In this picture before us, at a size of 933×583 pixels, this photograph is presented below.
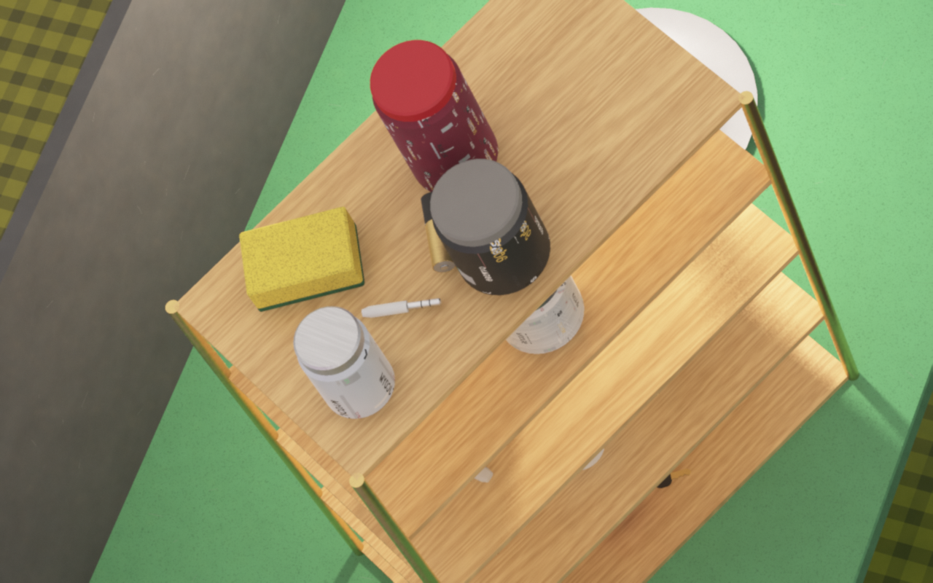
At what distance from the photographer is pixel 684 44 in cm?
379.0

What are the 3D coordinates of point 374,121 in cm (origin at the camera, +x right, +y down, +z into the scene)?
(-8.2, -15.2, 315.1)

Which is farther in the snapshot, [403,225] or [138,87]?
[138,87]

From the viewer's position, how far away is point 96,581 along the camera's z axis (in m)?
3.703

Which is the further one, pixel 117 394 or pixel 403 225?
pixel 117 394

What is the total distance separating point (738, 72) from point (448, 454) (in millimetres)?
771

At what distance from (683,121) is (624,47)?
3.77 inches

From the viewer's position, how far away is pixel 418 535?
3294 mm

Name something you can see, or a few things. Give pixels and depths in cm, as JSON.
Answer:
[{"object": "plug", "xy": [398, 307], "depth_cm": 305.2}, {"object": "sponge", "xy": [302, 259], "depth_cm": 306.6}]

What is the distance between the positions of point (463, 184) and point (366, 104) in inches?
35.90

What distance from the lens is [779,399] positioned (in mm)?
3585

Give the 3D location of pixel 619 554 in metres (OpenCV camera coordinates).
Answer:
(0.154, 0.265, 3.557)

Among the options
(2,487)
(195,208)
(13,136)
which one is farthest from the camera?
(13,136)

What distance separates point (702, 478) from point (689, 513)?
0.039 meters

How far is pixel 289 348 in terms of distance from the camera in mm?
3073

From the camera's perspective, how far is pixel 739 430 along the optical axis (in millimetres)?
3582

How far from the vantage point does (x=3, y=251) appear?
340.0 cm

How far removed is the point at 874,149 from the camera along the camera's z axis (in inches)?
145.23
